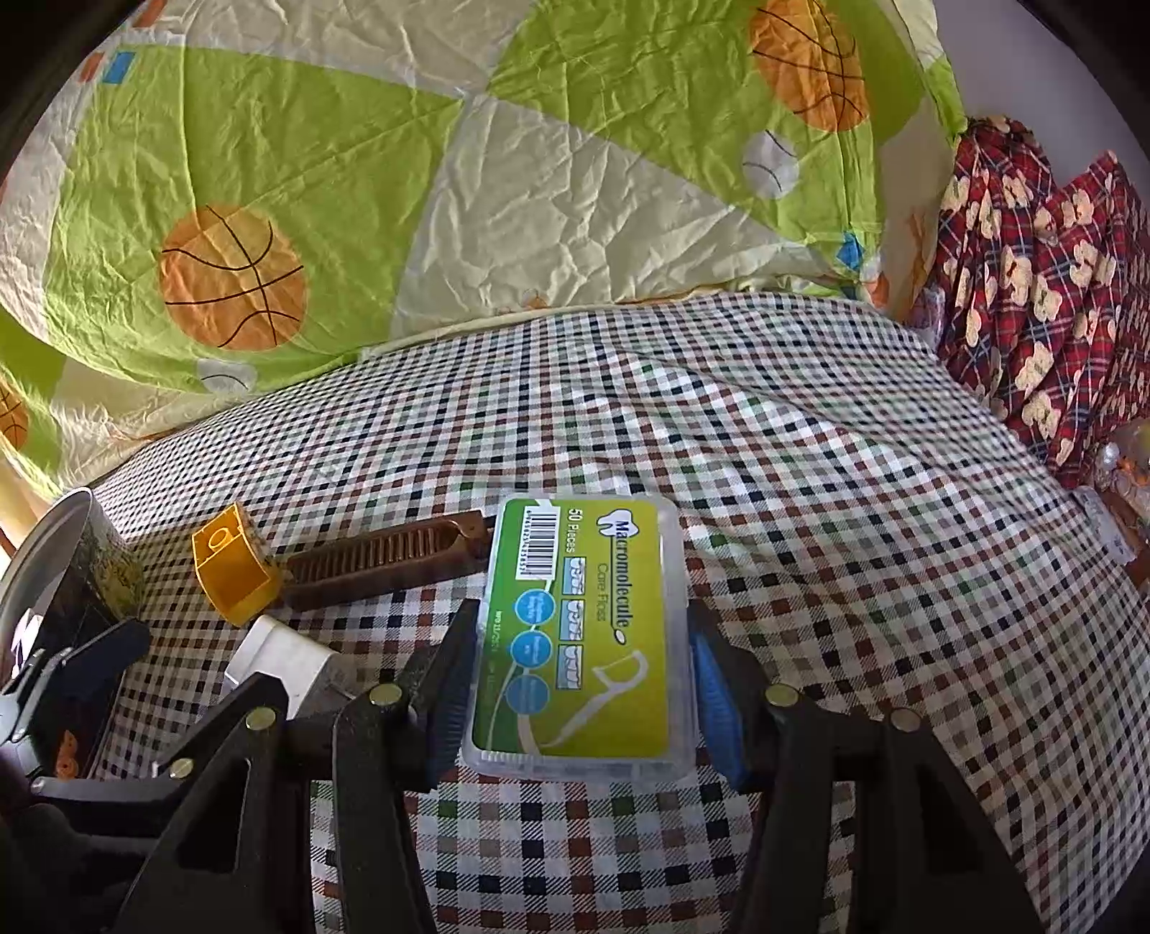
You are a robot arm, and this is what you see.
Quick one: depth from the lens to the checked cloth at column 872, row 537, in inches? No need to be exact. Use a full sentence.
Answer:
Measured from the camera, the checked cloth at column 872, row 537 is 7 inches away.
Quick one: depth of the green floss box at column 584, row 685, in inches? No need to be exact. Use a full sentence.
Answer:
Measured from the camera, the green floss box at column 584, row 685 is 4 inches away.
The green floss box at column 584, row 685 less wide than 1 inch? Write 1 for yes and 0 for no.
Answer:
0
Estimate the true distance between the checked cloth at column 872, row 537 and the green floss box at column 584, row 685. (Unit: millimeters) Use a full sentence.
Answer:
The distance of the checked cloth at column 872, row 537 from the green floss box at column 584, row 685 is about 153 millimeters.
